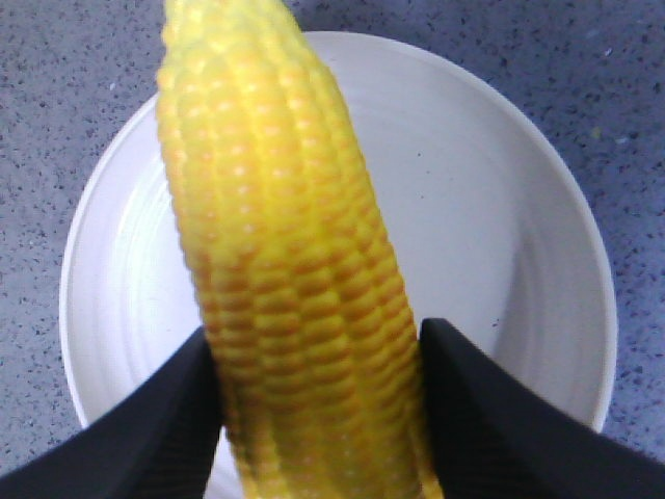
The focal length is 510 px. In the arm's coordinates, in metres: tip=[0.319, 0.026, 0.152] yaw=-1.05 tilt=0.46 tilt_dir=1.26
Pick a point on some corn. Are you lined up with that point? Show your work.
Corn: pixel (289, 255)
Spot straight below the gripper: (320, 357)
Offset right in the picture ≈ 0.001 m
Offset up in the picture ≈ 0.026 m
Picture right, in the arm's axes = (cos(yaw), sin(yaw)) = (cos(-1.05), sin(-1.05)) = (0.498, -0.867)
Picture up, in the arm's axes = (-sin(yaw), cos(yaw)) = (0.867, 0.498)
Move = offset right × picture right + offset up × picture up = 0.001 × (0.498, -0.867) + 0.026 × (0.867, 0.498) = (0.023, 0.012) m
New position = tip + move = (0.319, 0.026) + (0.023, 0.012) = (0.342, 0.038) m
Distance to move = √(0.023² + 0.012²) = 0.026 m
Lined up (within 0.02 m)? 0.026 ≥ 0.02, so no
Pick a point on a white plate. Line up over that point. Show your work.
White plate: pixel (493, 229)
Spot straight below the gripper: (320, 357)
Offset right in the picture ≈ 0.040 m
Offset up in the picture ≈ 0.029 m
Picture right, in the arm's axes = (cos(yaw), sin(yaw)) = (cos(-1.05), sin(-1.05)) = (0.498, -0.867)
Picture up, in the arm's axes = (-sin(yaw), cos(yaw)) = (0.867, 0.498)
Move = offset right × picture right + offset up × picture up = 0.040 × (0.498, -0.867) + 0.029 × (0.867, 0.498) = (0.045, -0.020) m
New position = tip + move = (0.319, 0.026) + (0.045, -0.020) = (0.364, 0.006) m
Distance to move = √(0.045² + (-0.020)²) = 0.049 m
Lined up before moving (within 0.02 m)? 0.049 ≥ 0.02, so no
